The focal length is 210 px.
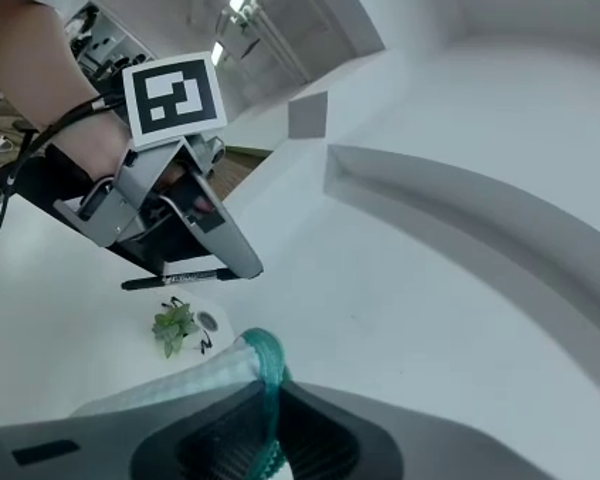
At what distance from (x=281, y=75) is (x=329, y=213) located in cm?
371.2

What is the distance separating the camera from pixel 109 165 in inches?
5.17

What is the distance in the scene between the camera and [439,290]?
1.549 feet

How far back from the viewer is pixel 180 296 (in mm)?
480

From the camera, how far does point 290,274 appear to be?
2.583 ft

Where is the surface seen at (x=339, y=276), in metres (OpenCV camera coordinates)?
(0.126, 0.111, 0.664)

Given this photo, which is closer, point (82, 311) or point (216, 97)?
point (216, 97)

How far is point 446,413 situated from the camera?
11.65 inches

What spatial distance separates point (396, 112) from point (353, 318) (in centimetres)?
80.2

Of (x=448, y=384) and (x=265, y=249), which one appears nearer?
(x=448, y=384)

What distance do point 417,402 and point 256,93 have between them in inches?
210.53

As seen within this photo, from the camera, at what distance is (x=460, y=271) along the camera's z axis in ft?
1.537

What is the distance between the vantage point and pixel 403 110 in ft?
2.575

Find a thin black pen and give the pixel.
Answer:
(179, 280)

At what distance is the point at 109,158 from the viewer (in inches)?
5.12

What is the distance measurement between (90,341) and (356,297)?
1.966 ft

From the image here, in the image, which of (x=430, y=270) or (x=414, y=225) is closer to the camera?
(x=430, y=270)

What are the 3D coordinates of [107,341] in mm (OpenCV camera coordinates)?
(-283, 142, 216)
